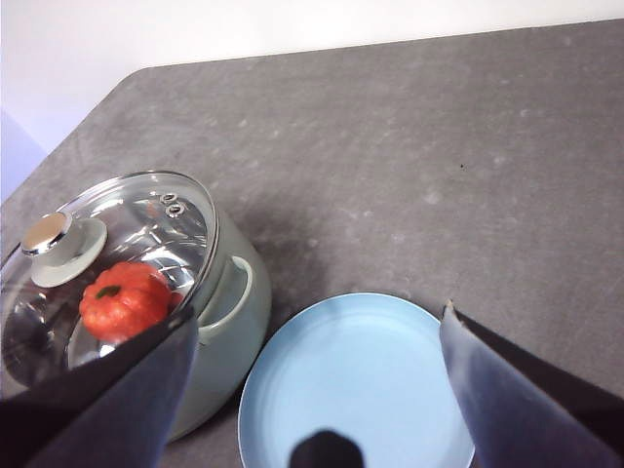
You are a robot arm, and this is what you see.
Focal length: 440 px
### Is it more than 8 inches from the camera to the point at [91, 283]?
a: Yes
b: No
a

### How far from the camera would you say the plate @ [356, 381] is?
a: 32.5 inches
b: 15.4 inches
b

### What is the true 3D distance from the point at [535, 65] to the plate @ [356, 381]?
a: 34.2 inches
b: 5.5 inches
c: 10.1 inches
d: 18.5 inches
d

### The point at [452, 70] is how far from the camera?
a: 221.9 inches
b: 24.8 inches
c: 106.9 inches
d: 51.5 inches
b

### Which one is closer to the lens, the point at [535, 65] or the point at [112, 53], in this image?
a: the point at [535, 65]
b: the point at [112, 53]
a

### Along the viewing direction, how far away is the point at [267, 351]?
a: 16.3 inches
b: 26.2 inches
a

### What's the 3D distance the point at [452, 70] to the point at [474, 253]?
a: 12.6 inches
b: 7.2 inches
a

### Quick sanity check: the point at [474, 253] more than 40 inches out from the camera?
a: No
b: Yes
a

